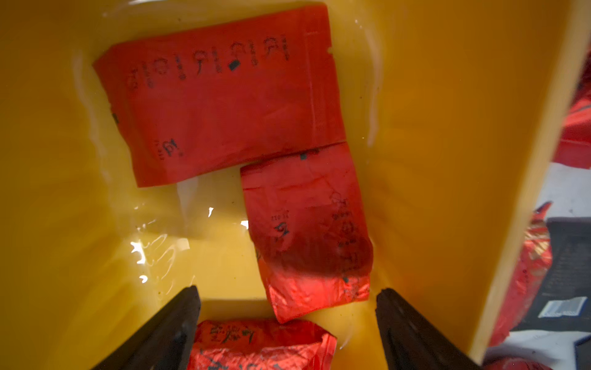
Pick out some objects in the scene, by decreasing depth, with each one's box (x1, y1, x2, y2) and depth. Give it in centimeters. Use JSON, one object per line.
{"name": "red packet", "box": [187, 320, 337, 370], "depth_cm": 11.8}
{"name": "red packet", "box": [489, 202, 553, 347], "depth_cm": 11.2}
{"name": "red packet", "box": [241, 143, 373, 323], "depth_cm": 9.5}
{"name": "red packet", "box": [94, 4, 345, 187], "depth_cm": 8.5}

